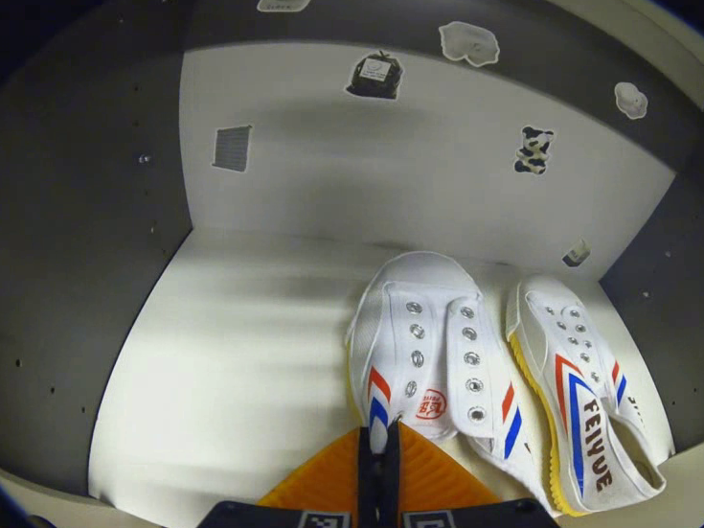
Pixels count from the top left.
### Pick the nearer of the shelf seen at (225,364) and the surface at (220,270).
the shelf seen at (225,364)

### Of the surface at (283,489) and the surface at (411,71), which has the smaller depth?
the surface at (283,489)

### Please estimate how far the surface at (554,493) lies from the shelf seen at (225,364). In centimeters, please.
about 23.3 centimetres

